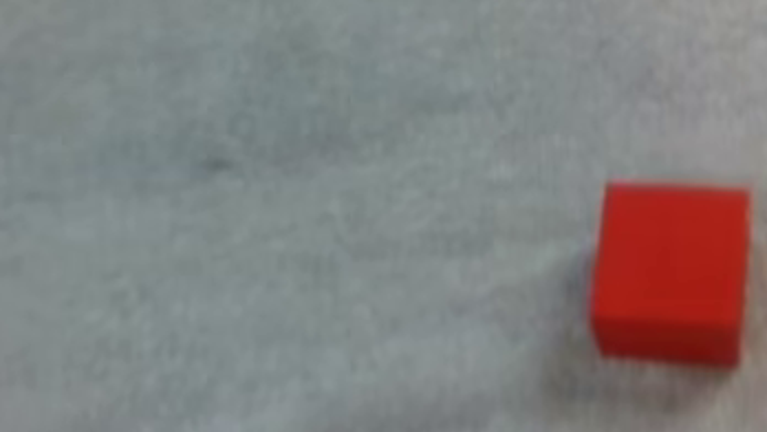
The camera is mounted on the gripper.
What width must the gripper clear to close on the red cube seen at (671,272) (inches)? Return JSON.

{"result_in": 1.6}

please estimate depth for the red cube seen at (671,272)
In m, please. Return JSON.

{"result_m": 0.361}

